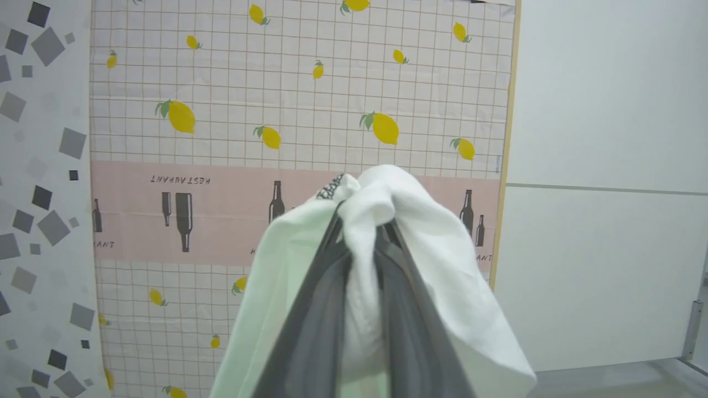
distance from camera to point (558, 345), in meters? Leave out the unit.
1.120
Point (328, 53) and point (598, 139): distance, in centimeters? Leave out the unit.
105.7
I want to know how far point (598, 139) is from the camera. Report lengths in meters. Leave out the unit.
1.004
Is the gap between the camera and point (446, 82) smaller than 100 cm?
Yep.
